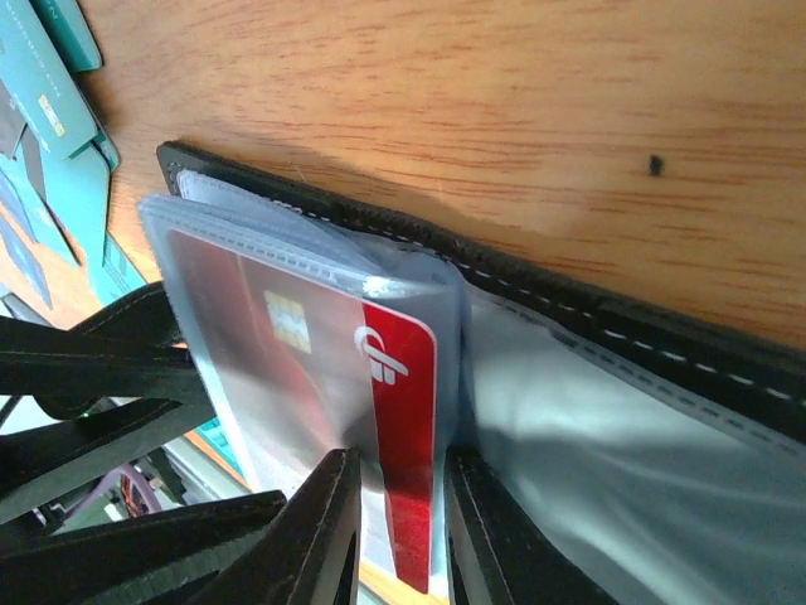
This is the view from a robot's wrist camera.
Looking at this photo's reflection in a mirror, which side of the picture is the teal credit card near (45, 95) on, right or left?
=> Right
From the viewpoint of someone looking back toward the camera, is the red credit card near (323, 371) right of the teal credit card near (45, 95)?
=> No
